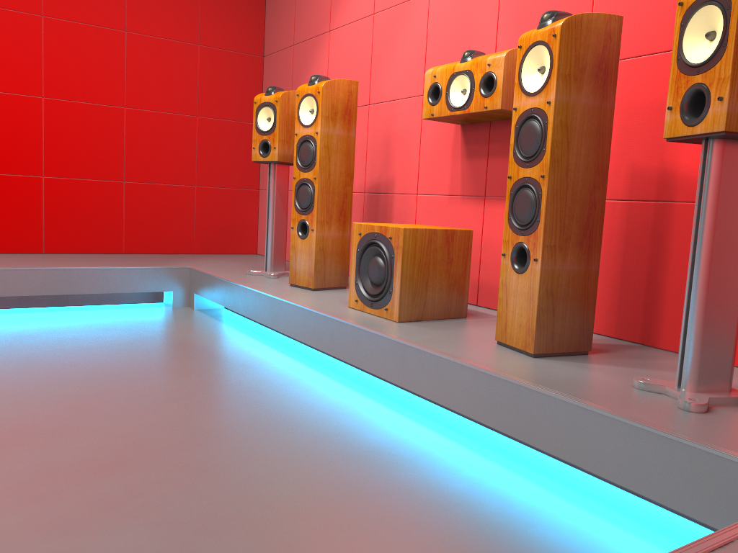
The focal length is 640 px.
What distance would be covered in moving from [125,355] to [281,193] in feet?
4.42

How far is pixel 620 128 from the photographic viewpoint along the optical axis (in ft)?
7.53

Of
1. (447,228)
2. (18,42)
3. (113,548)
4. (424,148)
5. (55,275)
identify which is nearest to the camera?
(113,548)

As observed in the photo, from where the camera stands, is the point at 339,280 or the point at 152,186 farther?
the point at 152,186

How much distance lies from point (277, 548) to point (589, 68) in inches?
61.3

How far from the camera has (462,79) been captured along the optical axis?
266 centimetres

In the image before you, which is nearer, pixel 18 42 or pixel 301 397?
pixel 301 397

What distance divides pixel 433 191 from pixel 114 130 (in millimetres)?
2406

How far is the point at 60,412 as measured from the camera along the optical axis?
1.97 m

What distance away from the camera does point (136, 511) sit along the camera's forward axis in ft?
4.55

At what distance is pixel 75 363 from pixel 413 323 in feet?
4.40

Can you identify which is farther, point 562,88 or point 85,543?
point 562,88

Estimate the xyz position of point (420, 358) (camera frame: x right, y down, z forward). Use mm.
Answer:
(162, 260, 2010)

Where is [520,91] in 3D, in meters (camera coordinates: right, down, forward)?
(0.48, -0.58, 2.01)

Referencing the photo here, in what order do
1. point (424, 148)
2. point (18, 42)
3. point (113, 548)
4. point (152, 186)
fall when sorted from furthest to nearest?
1. point (152, 186)
2. point (18, 42)
3. point (424, 148)
4. point (113, 548)

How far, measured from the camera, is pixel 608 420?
56.7 inches

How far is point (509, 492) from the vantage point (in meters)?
1.58

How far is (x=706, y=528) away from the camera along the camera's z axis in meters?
1.45

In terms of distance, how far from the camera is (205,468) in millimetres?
1624

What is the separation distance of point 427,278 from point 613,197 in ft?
2.43

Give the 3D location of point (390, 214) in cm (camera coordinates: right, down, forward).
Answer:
(12, -34, 349)

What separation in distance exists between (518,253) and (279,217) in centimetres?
191

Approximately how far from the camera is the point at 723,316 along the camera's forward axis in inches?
61.5
